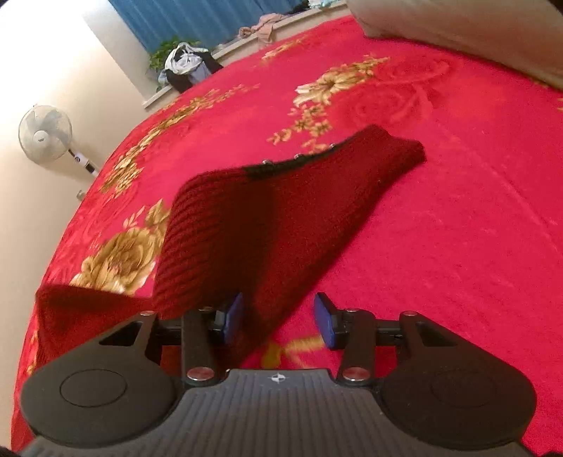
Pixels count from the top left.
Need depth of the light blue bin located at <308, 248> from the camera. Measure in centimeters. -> This image doesn't seem to have a light blue bin in it.
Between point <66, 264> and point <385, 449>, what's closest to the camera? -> Closer: point <385, 449>
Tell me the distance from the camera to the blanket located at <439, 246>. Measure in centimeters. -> 15.0 centimetres.
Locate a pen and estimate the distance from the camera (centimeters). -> I can't find the pen in this picture.
